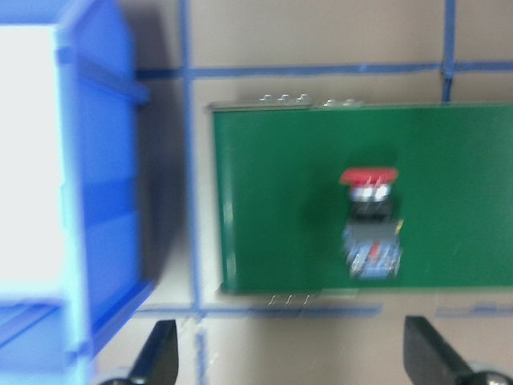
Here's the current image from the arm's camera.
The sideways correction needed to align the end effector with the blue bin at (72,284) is 13.2 cm to the left.
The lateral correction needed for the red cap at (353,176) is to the right.
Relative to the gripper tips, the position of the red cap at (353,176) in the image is higher.
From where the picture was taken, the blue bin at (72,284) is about 23.7 cm away.
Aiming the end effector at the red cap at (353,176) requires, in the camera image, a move up.
